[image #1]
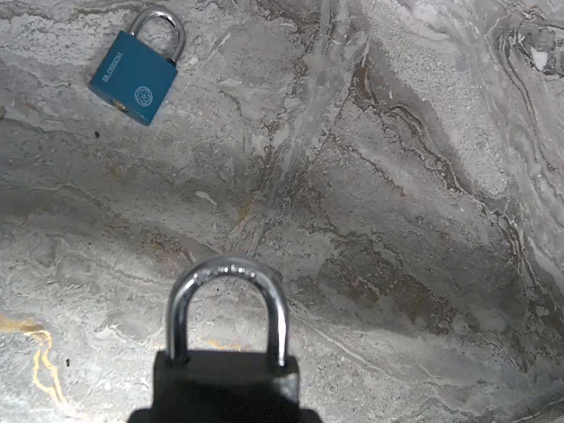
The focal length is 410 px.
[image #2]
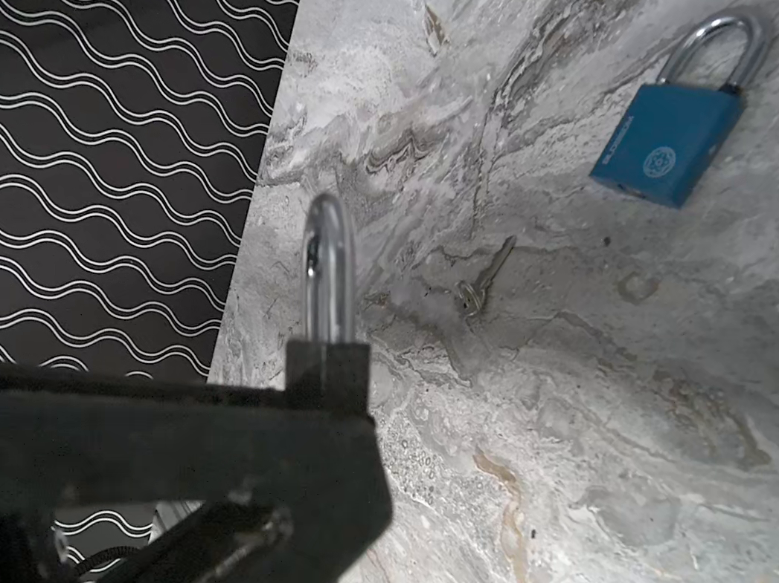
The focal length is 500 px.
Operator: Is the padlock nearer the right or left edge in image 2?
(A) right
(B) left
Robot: (A)
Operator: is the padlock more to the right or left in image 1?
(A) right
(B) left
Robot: (B)
